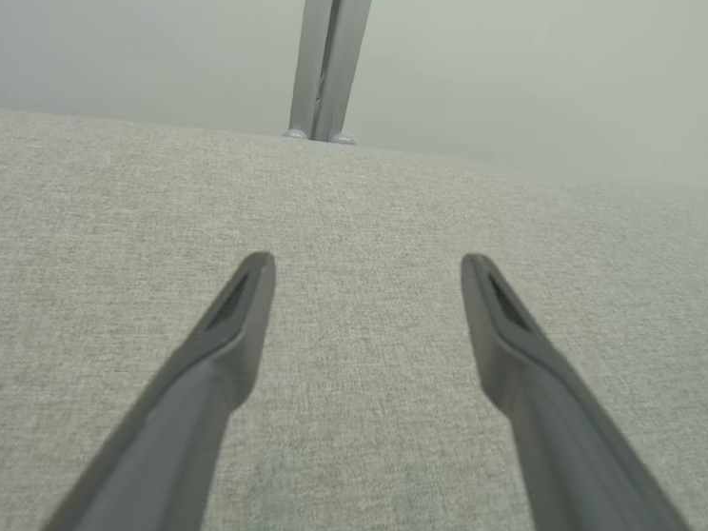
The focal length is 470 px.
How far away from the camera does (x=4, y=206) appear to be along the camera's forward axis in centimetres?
21.0

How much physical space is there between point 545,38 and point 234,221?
58.2 cm

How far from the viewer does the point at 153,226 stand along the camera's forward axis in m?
0.220

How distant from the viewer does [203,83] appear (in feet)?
1.850

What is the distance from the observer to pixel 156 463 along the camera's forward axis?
6.2 centimetres

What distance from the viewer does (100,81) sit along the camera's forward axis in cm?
53.7

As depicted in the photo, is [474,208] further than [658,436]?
Yes

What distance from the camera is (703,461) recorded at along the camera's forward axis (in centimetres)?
18.7

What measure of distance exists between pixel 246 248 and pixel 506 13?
547mm

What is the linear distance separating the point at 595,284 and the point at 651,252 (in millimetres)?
80

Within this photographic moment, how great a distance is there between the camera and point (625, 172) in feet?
2.697

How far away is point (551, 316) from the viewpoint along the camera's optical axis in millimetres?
231

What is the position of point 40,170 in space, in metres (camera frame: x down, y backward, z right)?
(-0.050, -0.237, -0.165)

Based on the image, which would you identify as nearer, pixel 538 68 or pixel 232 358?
pixel 232 358

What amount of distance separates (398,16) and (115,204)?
471mm

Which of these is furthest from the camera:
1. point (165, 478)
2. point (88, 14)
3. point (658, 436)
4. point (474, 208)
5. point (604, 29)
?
point (604, 29)

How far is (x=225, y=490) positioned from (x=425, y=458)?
6.7 cm

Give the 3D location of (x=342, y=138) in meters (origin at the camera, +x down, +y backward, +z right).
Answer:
(-0.184, -0.661, -0.016)

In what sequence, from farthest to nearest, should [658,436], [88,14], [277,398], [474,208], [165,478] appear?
1. [88,14]
2. [474,208]
3. [658,436]
4. [277,398]
5. [165,478]

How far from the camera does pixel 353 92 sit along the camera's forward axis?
24.43 inches

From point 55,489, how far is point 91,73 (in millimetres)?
542

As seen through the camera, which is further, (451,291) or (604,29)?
(604,29)

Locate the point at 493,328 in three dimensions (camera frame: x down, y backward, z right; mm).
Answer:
(11, -82, 25)
